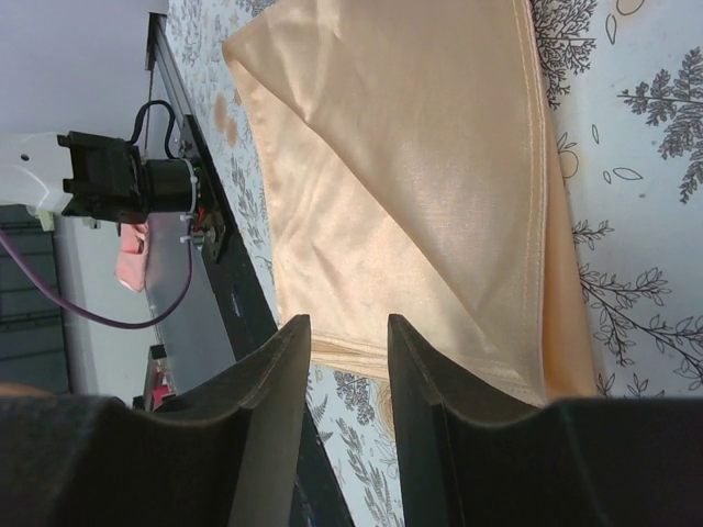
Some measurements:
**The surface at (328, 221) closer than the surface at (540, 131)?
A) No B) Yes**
A)

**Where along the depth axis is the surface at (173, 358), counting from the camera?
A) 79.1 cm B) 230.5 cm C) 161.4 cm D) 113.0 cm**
A)

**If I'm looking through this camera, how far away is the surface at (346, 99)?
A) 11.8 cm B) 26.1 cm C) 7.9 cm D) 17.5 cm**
B)

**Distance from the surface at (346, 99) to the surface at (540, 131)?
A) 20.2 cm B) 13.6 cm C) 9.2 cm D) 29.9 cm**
B)

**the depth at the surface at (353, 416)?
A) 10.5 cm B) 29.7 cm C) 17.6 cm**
B)

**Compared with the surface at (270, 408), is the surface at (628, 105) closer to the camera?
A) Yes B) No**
B)

